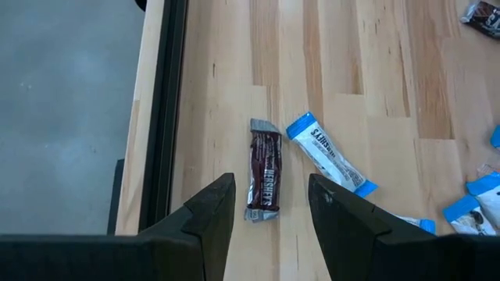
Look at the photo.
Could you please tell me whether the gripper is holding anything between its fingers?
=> No, there is nothing held between the gripper's fingers.
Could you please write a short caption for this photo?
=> A robot gripper reaches over a tabletop scattered with wrapped bars.
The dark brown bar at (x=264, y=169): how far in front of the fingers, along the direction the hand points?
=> It's 10.2 centimetres.
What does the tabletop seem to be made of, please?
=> It seems to be made of light-coloured wood.
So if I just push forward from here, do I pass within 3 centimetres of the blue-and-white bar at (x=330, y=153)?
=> No
